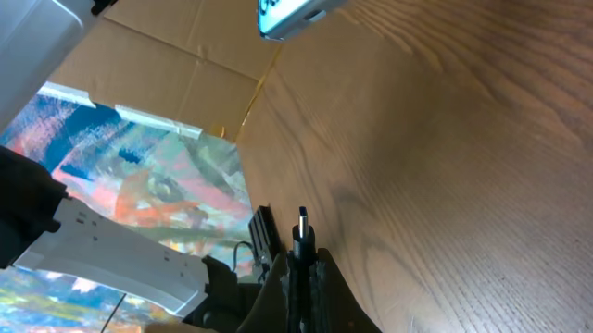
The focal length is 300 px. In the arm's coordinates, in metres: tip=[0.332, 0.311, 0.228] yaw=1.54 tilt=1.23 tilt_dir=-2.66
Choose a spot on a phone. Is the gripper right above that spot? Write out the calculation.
Phone: pixel (287, 15)
Going straight down, the gripper lands at: (567, 314)
Gap right in the image ≈ 0.036 m (as if seen from straight overhead; perspective puts the point's pixel left of the landing spot)
Gap up in the image ≈ 0.065 m
Image right, in the arm's axes = (cos(yaw), sin(yaw)) = (cos(1.54), sin(1.54)) = (0.031, 1.000)
Image up, in the arm's axes = (-sin(yaw), cos(yaw)) = (-1.000, 0.031)
Move = gap right × image right + gap up × image up = 0.036 × (0.031, 1.000) + 0.065 × (-1.000, 0.031) = (-0.064, 0.038) m
New position = tip + move = (0.332, 0.311) + (-0.064, 0.038) = (0.268, 0.349) m
Distance to move = √((-0.064)² + 0.038²) = 0.074 m
Lined up (within 0.02 m)? 0.074 ≥ 0.02, so no
